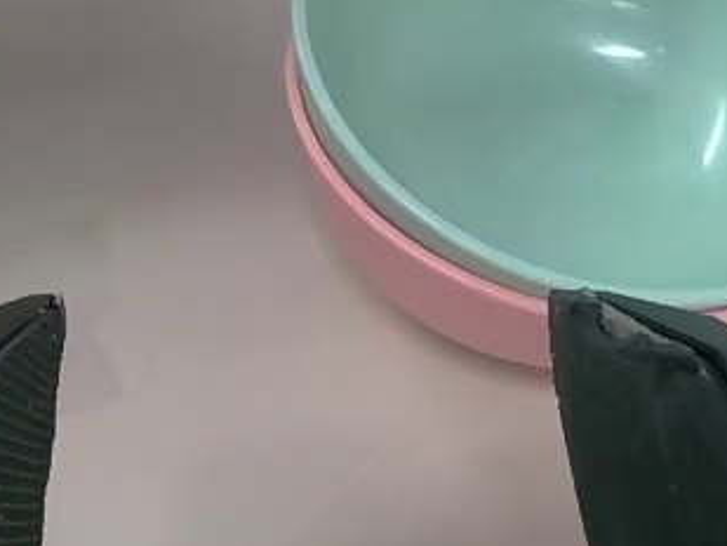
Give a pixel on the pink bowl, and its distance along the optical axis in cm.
(422,274), 20 cm
